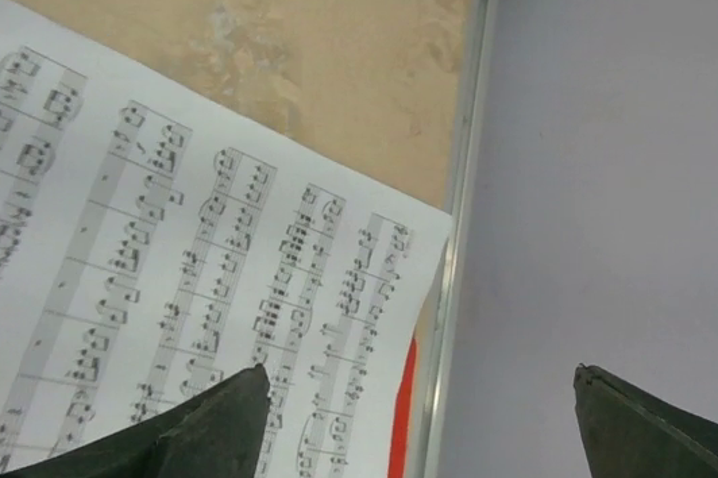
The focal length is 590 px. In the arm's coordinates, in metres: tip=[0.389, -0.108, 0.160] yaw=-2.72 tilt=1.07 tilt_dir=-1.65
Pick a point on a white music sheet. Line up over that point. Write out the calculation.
White music sheet: pixel (111, 247)
Going straight down, the gripper lands at: (199, 360)
Offset right in the picture ~ -0.039 m
Offset up in the picture ~ 0.046 m
Picture right, in the arm's axes = (cos(yaw), sin(yaw)) = (cos(-2.72), sin(-2.72)) = (-0.912, -0.409)
Picture up, in the arm's axes = (-sin(yaw), cos(yaw)) = (0.409, -0.912)
Move = offset right * picture right + offset up * picture up = -0.039 * (-0.912, -0.409) + 0.046 * (0.409, -0.912) = (0.054, -0.026) m
Target = tip + move = (0.389, -0.108) + (0.054, -0.026) = (0.443, -0.134) m
Distance to move = sqrt(0.054**2 + (-0.026)**2) = 0.060 m
Lined up already (within 0.02 m)? 0.060 >= 0.02, so no
